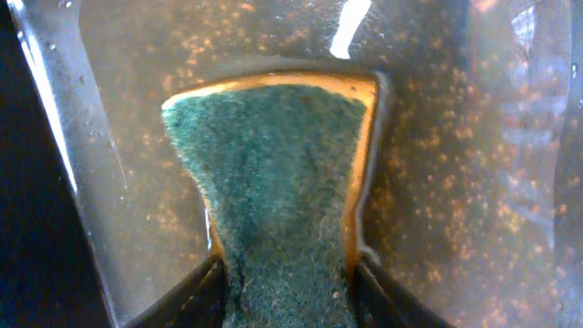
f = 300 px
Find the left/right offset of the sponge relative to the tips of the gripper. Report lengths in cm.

0.6 centimetres left

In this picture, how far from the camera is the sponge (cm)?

Around 7.9 centimetres

